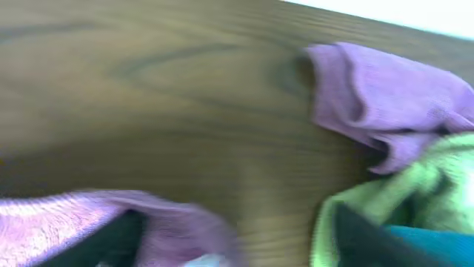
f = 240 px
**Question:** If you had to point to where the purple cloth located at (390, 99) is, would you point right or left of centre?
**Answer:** right

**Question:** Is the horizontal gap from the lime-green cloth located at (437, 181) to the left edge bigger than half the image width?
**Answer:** yes

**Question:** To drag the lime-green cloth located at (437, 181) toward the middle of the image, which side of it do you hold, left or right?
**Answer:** left

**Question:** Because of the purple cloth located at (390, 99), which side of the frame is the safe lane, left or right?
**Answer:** left

